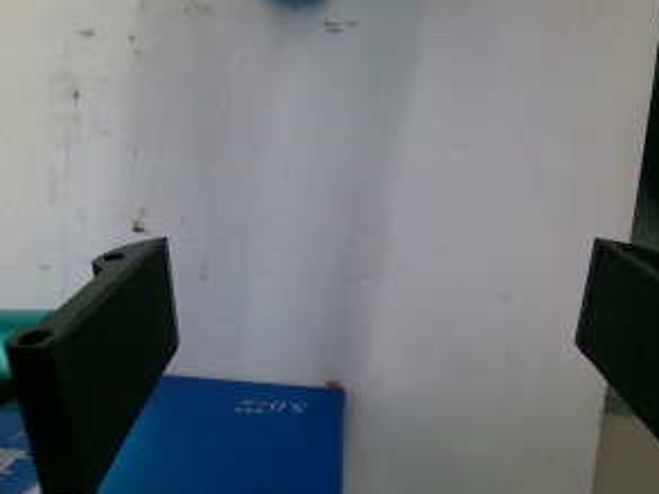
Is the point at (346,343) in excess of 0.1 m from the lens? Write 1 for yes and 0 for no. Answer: 1
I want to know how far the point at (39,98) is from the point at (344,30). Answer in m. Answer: 0.162
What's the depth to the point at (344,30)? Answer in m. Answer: 0.247
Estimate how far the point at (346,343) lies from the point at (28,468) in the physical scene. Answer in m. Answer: 0.150
